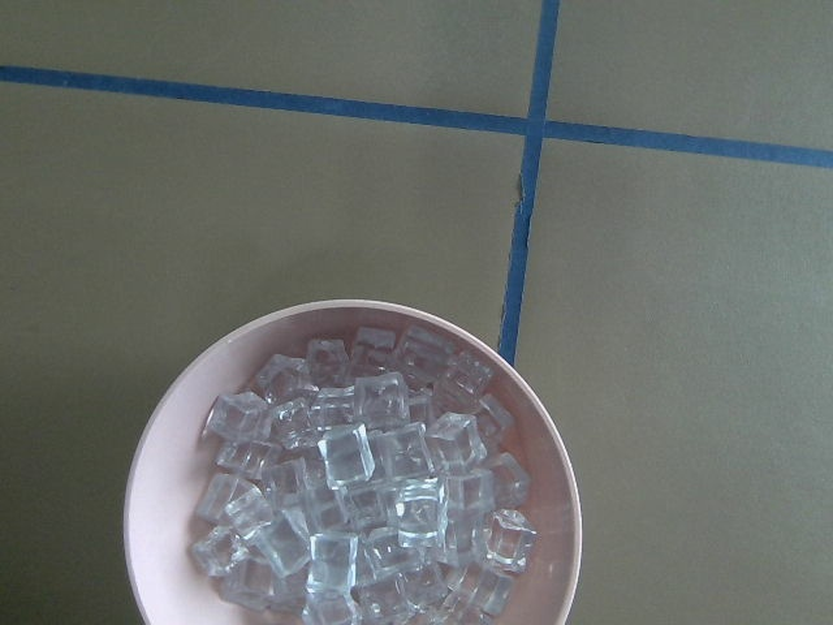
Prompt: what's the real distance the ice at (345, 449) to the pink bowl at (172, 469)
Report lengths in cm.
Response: 8.7 centimeters

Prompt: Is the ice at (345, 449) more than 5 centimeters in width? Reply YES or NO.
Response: NO

